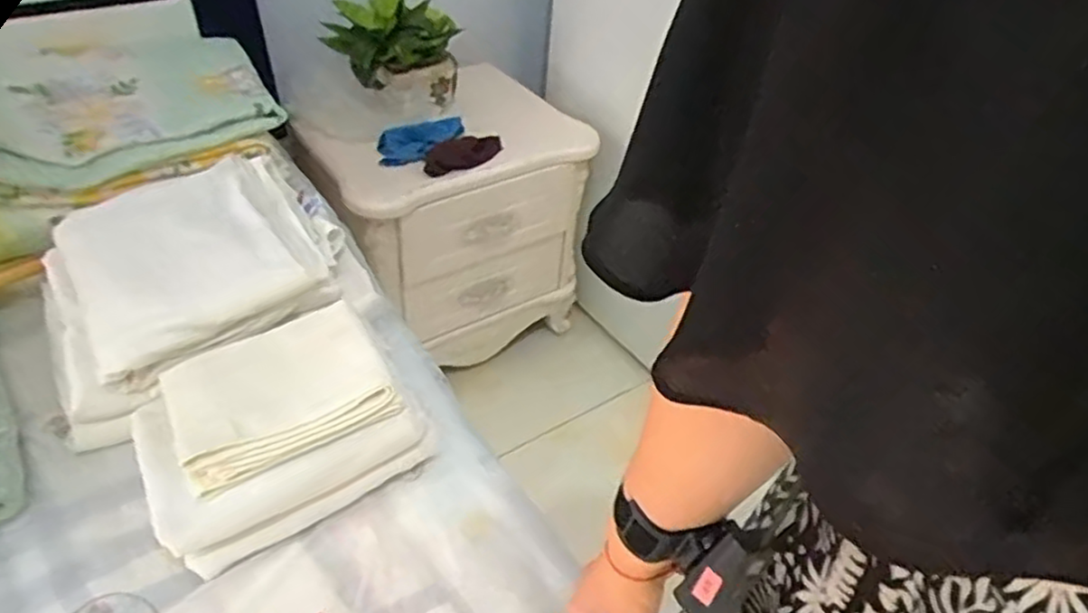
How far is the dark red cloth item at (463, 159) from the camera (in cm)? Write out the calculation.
Edges: (424, 163), (501, 144)
Real size ≈ 12.8 cm
Apparent size = √((501 − 424)² + (163 − 144)²) = 79 px
Focal length ≈ 720 px
Depth = focal length × real size / apparent size = 720 × 12.8 / 79 = 116.7 cm
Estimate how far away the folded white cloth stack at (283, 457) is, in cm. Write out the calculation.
Edges: (157, 539), (412, 401)
Real size ≈ 26.6 cm
Apparent size = √((412 − 157)² + (539 − 401)²) = 290 px
Depth = focal length × real size / apparent size = 720 × 26.6 / 290 = 66.0 cm
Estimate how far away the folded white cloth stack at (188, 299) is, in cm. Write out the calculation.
Edges: (64, 412), (326, 234)
Real size ≈ 33.5 cm
Apparent size = √((326 − 64)² + (412 − 234)²) = 317 px
Depth = focal length × real size / apparent size = 720 × 33.5 / 317 = 76.1 cm
